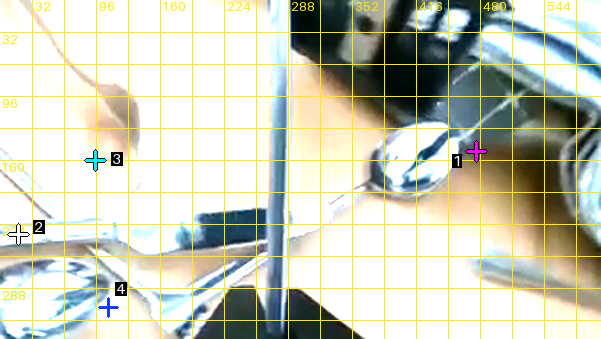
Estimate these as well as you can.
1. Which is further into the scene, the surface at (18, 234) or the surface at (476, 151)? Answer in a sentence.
Of the pair the surface at (18, 234) and the surface at (476, 151), the one farther out is the surface at (476, 151).
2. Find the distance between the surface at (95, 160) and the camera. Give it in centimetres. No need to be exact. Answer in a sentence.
The camera sees the surface at (95, 160) at a depth of 30 centimetres.
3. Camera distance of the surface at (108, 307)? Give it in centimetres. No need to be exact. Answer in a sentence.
The depth at the surface at (108, 307) is 26 centimetres.
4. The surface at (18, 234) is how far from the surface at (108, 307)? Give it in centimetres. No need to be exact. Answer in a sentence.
Measured point to point, the surface at (108, 307) and the surface at (18, 234) are 5 centimetres apart.
